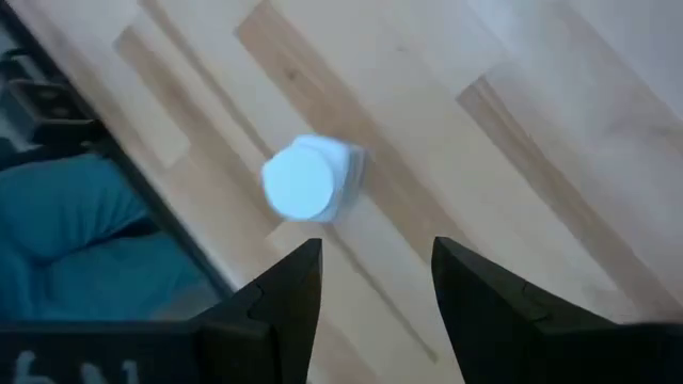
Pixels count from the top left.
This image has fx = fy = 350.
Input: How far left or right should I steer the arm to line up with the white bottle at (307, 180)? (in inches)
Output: left: 1.1
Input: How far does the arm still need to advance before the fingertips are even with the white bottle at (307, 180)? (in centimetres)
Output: 7.1
